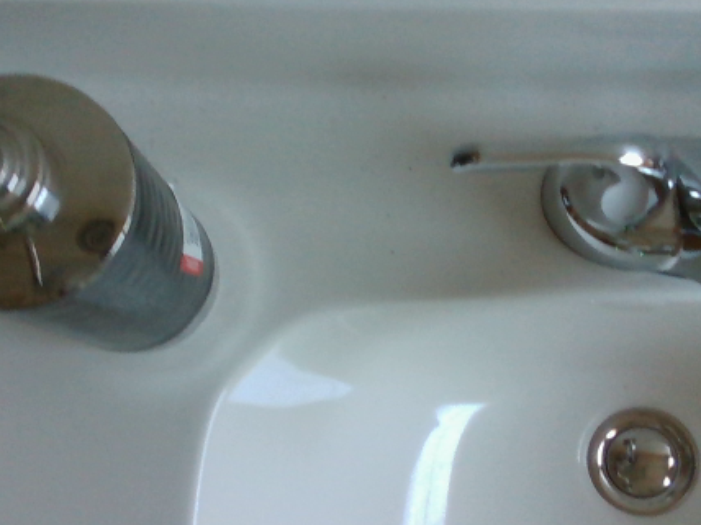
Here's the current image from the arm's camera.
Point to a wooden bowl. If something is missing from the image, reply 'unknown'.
unknown

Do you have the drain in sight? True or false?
True

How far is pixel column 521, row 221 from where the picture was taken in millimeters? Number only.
389

